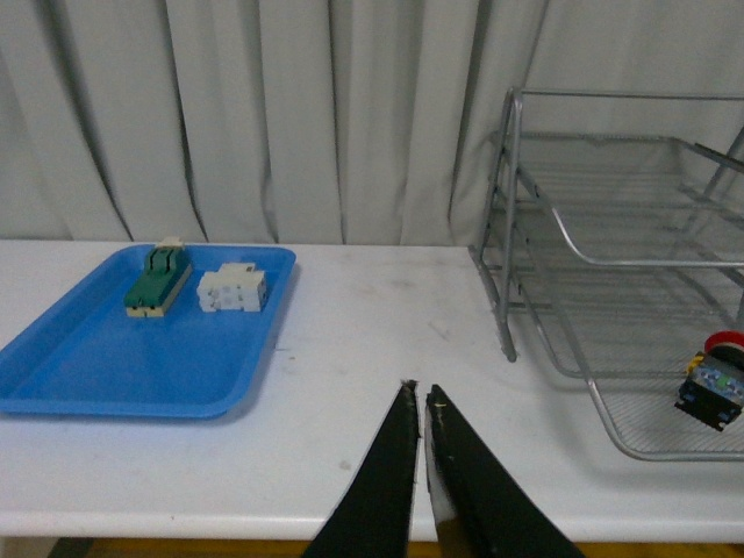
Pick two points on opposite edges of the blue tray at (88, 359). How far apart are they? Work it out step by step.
Actual span ≈ 27.6 cm
Opposite edges: (26, 328), (273, 333)
Span in the image = sqrt((273 - 26)^2 + (333 - 328)^2) = 247 px
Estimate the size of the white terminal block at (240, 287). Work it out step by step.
Actual span ≈ 8.3 cm
Opposite edges: (198, 287), (265, 287)
Span in the image = 265 - 198 = 67 px
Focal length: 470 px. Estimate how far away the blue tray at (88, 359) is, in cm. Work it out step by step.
Depth = focal length * actual span / span in the image = 470 * 27.6 / 247 = 52.5 cm
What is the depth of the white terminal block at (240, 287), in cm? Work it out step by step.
Depth = focal length * actual span / span in the image = 470 * 8.3 / 67 = 58.2 cm
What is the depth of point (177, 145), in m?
0.666
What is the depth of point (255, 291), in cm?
58.0
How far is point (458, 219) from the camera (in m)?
0.731
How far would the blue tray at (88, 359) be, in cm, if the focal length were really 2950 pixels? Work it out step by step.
Depth = focal length * actual span / span in the image = 2950 * 27.6 / 247 = 329.6 cm
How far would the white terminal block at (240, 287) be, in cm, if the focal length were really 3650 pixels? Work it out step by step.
Depth = focal length * actual span / span in the image = 3650 * 8.3 / 67 = 452.2 cm
